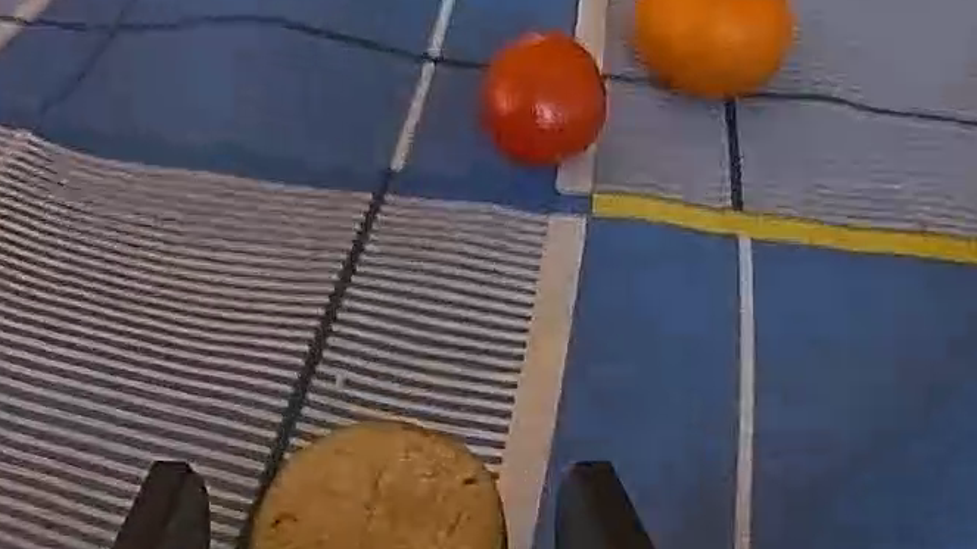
<question>Is the width of the red tomato seen at (544, 97) above 2 inches?</question>
<answer>No.</answer>
<question>How far is the blue checked cloth seen at (917, 392) to the orange seen at (713, 19)?</question>
<answer>3.8 inches.</answer>
<question>Of the two, the red tomato seen at (544, 97) and the blue checked cloth seen at (917, 392), which one is farther back?</question>
<answer>The red tomato.</answer>
<question>Report the depth value at the orange seen at (713, 19).</question>
<answer>7.8 inches.</answer>
